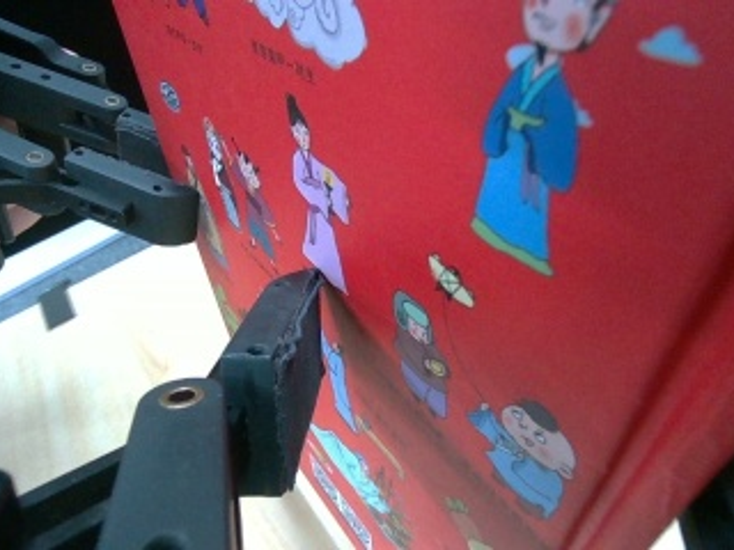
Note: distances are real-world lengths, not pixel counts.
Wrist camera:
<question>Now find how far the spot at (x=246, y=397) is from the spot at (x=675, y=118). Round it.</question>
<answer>6 cm.</answer>
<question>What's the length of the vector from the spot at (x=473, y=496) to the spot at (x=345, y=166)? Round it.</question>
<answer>6 cm.</answer>
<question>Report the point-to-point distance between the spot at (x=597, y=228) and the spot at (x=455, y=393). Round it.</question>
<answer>4 cm.</answer>
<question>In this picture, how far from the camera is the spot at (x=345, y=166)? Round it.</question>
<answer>7 cm.</answer>
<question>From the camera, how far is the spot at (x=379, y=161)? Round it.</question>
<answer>6 cm.</answer>
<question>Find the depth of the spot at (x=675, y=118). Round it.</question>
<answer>3 cm.</answer>
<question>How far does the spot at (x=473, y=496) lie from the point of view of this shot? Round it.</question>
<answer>9 cm.</answer>
